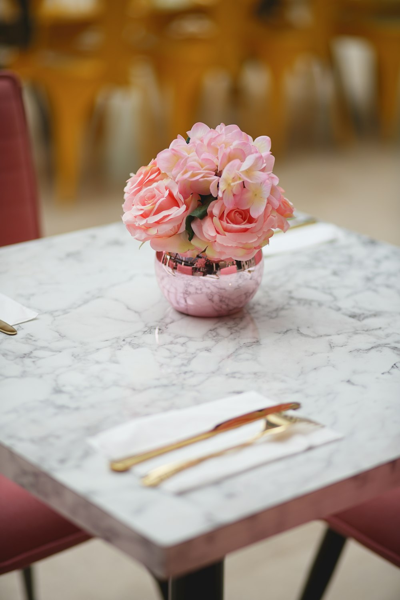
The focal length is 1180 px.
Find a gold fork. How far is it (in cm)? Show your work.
Position in the image: (269, 429)
Edges: (143, 483), (315, 422)
Apparent span = sqrt((315 - 143)**2 + (483 - 422)**2) = 182 px
True span ~ 17.7 cm
Depth = focal length * true span / apparent span = 1180 * 17.7 / 182 = 114.8 cm
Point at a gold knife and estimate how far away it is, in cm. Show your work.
Position in the image: (201, 436)
Edges: (111, 469), (297, 402)
Apparent span = sqrt((297 - 111)**2 + (469 - 402)**2) = 198 px
True span ~ 19.5 cm
Depth = focal length * true span / apparent span = 1180 * 19.5 / 198 = 116.2 cm
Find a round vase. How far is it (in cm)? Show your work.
Position in the image: (208, 283)
Edges: (158, 281), (258, 285)
Apparent span = sqrt((258 - 158)**2 + (285 - 281)**2) = 100 px
True span ~ 12.0 cm
Depth = focal length * true span / apparent span = 1180 * 12.0 / 100 = 141.6 cm
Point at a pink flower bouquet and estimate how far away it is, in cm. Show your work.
Position in the image: (207, 196)
Edges: (123, 208), (278, 185)
Apparent span = sqrt((278 - 123)**2 + (208 - 185)**2) = 157 px
True span ~ 17.7 cm
Depth = focal length * true span / apparent span = 1180 * 17.7 / 157 = 133.0 cm
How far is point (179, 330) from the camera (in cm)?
139.5
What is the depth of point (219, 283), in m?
1.385
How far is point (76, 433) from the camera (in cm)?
117.4
